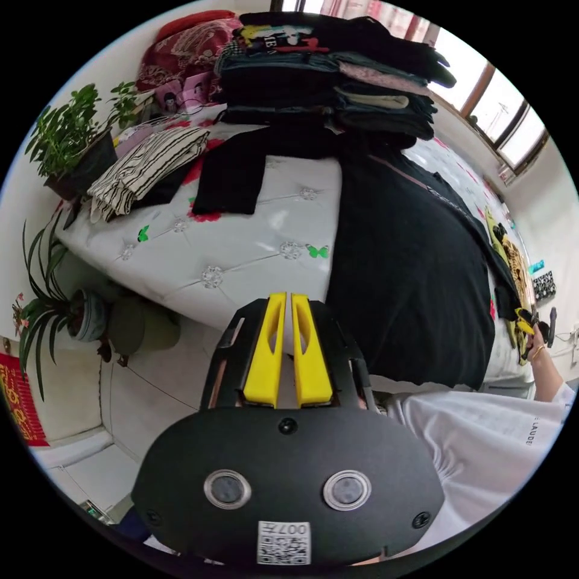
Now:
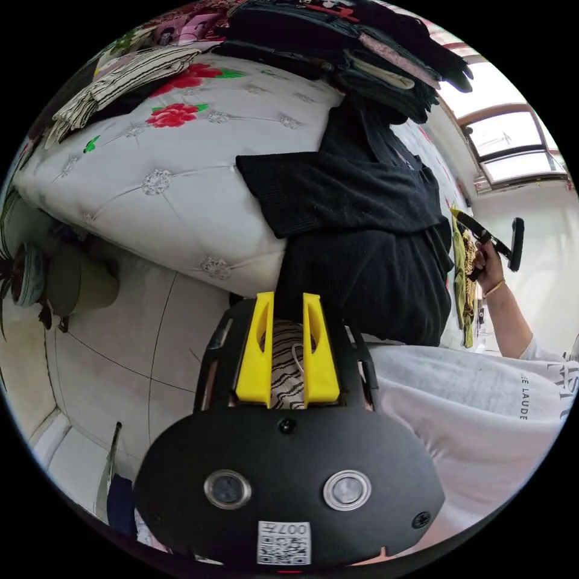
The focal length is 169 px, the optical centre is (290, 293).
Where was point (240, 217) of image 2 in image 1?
hidden
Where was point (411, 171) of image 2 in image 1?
[433, 197]
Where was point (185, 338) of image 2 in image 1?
hidden
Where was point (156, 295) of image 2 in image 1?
[214, 340]
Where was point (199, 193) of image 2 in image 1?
[247, 284]
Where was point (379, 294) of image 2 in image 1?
[410, 343]
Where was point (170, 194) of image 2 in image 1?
[224, 286]
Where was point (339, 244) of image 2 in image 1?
[366, 308]
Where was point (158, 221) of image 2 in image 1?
[219, 307]
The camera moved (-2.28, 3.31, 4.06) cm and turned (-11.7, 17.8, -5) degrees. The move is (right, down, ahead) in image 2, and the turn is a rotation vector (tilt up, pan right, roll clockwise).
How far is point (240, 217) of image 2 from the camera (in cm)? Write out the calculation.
Same point in image 1: hidden, so can't triangulate
Depth ≈ 13.5 cm
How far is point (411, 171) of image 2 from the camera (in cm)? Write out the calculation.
Same point in image 1: (433, 197)
Lens distortion: too large to triangulate
Depth ≈ 29.8 cm
